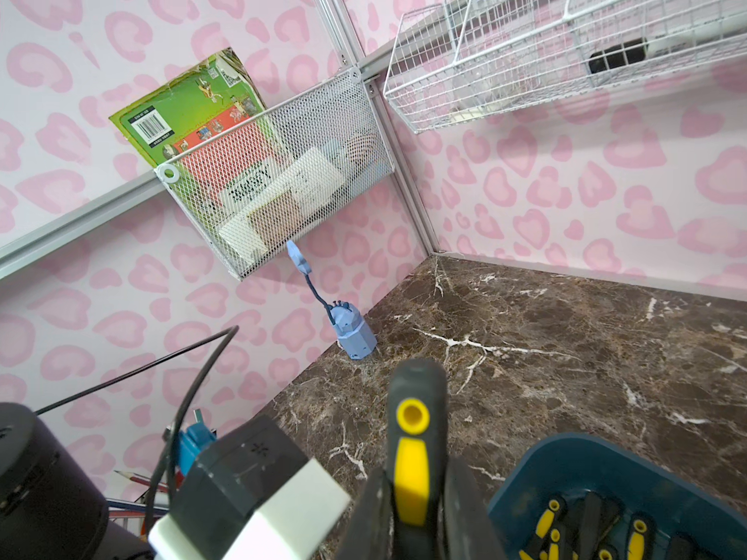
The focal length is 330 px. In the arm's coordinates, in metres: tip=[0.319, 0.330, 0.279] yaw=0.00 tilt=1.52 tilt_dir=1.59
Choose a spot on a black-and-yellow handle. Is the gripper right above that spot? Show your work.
Black-and-yellow handle: pixel (418, 380)
Where the gripper would land: (424, 490)
Error right in the picture ≈ 0.011 m
Error up in the picture ≈ 0.008 m
Picture right, in the arm's axes = (cos(yaw), sin(yaw)) = (cos(0.00), sin(0.00)) = (1.000, 0.000)
Picture up, in the arm's axes = (-sin(yaw), cos(yaw)) = (0.000, 1.000)
Move = error right · picture right + error up · picture up = 0.011 · (1.000, 0.000) + 0.008 · (0.000, 1.000) = (0.011, 0.008) m
Goal = tip + move = (0.319, 0.330) + (0.011, 0.008) = (0.330, 0.338) m
Distance to move = √(0.011² + 0.008²) = 0.014 m
Lined up (within 0.02 m)? 0.014 < 0.02, so yes
